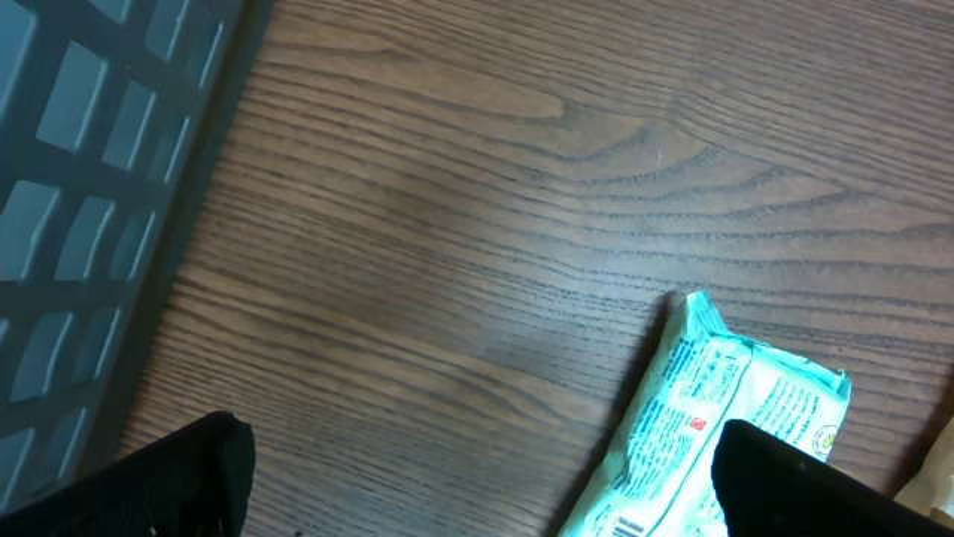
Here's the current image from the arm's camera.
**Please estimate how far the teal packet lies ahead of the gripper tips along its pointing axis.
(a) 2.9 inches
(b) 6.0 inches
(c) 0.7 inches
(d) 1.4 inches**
a

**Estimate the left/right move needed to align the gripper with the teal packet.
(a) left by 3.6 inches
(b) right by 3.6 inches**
b

